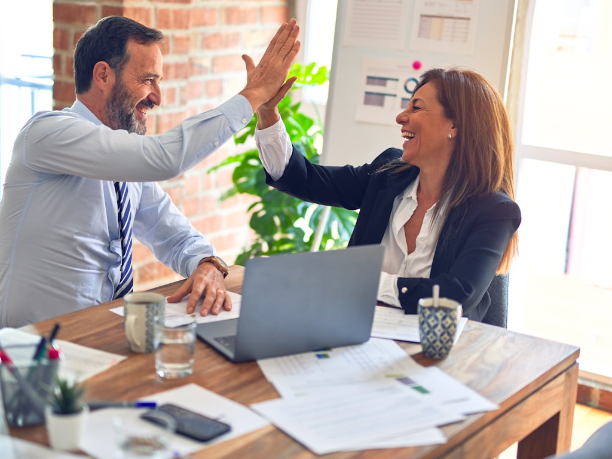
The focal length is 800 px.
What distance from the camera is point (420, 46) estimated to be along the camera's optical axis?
9.38ft

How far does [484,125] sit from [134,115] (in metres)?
0.93

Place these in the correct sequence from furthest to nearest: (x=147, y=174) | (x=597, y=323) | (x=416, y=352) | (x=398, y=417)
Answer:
(x=597, y=323) > (x=147, y=174) > (x=416, y=352) > (x=398, y=417)

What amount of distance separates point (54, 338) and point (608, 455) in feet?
3.11

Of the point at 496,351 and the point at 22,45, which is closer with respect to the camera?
the point at 496,351

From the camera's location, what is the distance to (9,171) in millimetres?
1926

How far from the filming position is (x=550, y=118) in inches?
124

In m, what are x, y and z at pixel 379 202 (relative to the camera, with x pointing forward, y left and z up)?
(2.18, -0.20, 0.07)

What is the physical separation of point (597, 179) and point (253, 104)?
2.40 metres

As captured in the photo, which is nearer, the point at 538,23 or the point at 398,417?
the point at 398,417

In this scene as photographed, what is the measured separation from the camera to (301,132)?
329 centimetres

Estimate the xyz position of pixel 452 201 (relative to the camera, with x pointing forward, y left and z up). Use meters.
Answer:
(2.06, -0.38, 0.07)

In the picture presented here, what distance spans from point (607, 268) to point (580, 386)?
929mm

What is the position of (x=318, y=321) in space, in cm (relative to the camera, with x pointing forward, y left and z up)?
(146, -2, -17)

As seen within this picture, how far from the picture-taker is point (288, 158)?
7.34 feet

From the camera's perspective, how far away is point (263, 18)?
3657 millimetres

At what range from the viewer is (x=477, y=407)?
1291mm

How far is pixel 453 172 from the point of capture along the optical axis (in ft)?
6.96

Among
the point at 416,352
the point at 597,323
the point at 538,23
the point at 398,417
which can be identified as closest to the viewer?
the point at 398,417

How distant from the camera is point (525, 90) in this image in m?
3.04

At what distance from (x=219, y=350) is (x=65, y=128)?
2.37 feet

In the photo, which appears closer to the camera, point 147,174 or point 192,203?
point 147,174

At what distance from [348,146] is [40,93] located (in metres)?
1.44
